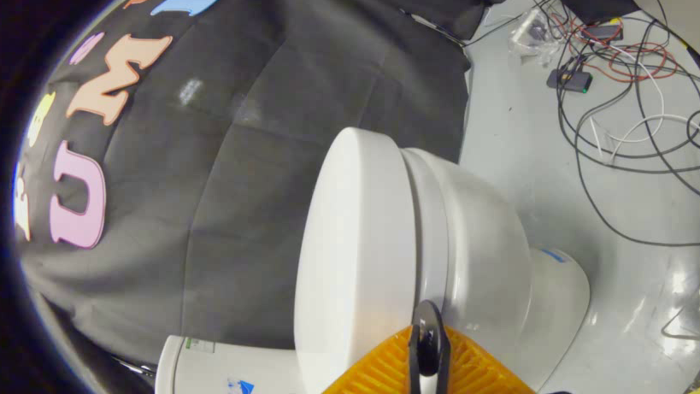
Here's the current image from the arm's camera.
How far off is the spot at (655, 164) from whoever took this picture?
A. 8.8 inches
B. 17.7 inches
Answer: A. 8.8 inches
Which one is more in the foreground, the spot at (208, 131) or the spot at (651, 116)?
A. the spot at (208, 131)
B. the spot at (651, 116)
Answer: B. the spot at (651, 116)
How far is the spot at (350, 19) beyond the spot at (234, 267) as seen from the camera?
A. 1.5 inches
B. 5.7 inches
C. 3.0 inches
Answer: B. 5.7 inches
what is distance of the spot at (330, 86) to the camera
A. 30.7 inches
B. 53.4 inches
Answer: A. 30.7 inches
Q: distance between the spot at (651, 116) and the spot at (208, 131)?
A. 37.4 inches
B. 24.5 inches
Answer: A. 37.4 inches
Depth to the spot at (473, 167), please.
A. 47.4 inches
B. 28.3 inches
Answer: B. 28.3 inches
Compute the norm of the vector from the spot at (234, 267) to the spot at (655, 164).
A. 35.4 inches
B. 16.6 inches
Answer: A. 35.4 inches
Quick check: how far is the spot at (473, 167) from the spot at (350, 19)?
A. 62.1 inches
B. 13.5 inches
C. 6.3 inches
D. 28.9 inches
Answer: D. 28.9 inches
